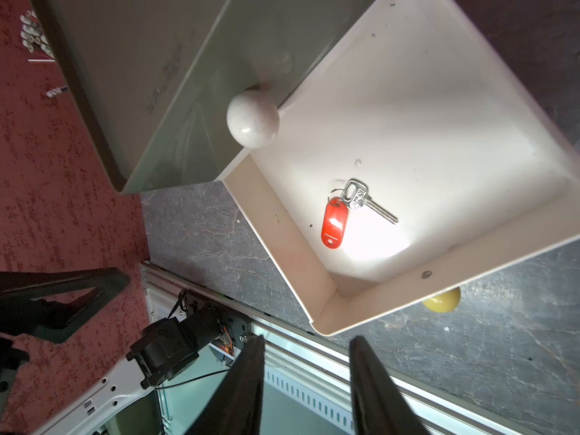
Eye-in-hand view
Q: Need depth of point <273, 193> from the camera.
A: About 10.5 inches.
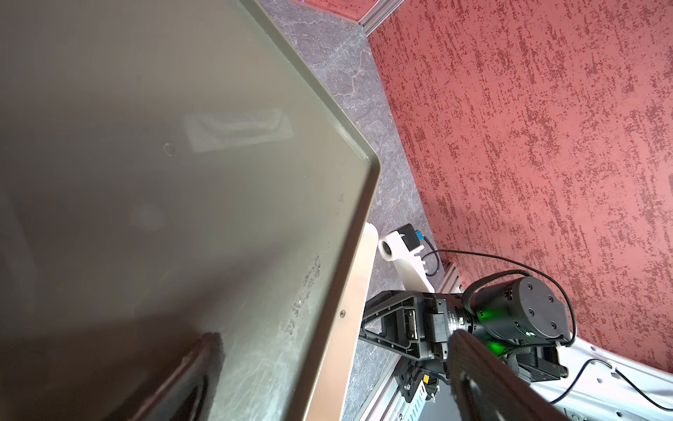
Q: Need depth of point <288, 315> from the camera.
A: About 4.8 inches.
